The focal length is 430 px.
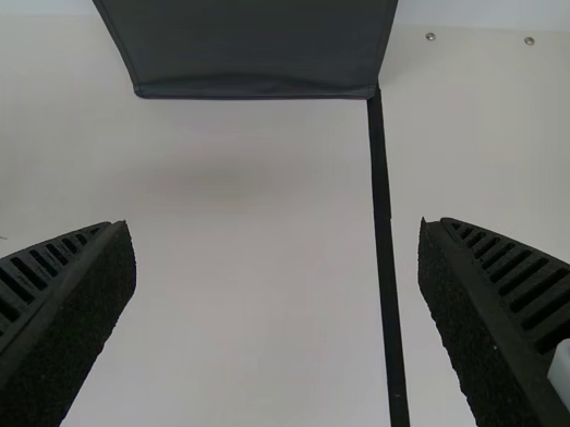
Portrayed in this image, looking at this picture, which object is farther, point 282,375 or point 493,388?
point 282,375

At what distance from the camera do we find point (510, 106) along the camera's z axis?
525 millimetres

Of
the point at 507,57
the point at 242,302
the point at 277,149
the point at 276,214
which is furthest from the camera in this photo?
the point at 507,57

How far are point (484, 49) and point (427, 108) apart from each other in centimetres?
13.7

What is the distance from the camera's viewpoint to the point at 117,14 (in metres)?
0.42

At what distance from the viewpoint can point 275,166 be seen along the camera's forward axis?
49.1 cm

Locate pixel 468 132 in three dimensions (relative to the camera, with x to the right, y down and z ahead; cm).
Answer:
(22.4, -9.9, 50.9)

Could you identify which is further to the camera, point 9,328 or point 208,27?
point 208,27

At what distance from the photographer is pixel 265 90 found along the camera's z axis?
516mm

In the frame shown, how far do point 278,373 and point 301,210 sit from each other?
0.550ft

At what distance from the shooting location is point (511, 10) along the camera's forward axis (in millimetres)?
550

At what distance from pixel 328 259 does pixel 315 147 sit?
13.7cm

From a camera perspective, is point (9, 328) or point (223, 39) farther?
point (223, 39)

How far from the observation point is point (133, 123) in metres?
0.52

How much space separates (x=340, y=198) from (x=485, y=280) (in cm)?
39.0

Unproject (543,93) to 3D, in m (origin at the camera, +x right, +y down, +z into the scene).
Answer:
(0.336, -0.157, 0.534)

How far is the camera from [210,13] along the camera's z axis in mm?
405

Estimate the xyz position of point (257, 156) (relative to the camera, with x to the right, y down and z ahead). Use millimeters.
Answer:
(-31, -66, 497)

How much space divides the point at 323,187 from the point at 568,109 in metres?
0.34

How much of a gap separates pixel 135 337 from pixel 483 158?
42.6cm

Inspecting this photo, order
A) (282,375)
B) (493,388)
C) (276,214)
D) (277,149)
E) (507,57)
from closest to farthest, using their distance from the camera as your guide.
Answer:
(493,388)
(282,375)
(276,214)
(277,149)
(507,57)

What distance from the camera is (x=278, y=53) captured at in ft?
1.50

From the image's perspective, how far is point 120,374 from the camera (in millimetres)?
403
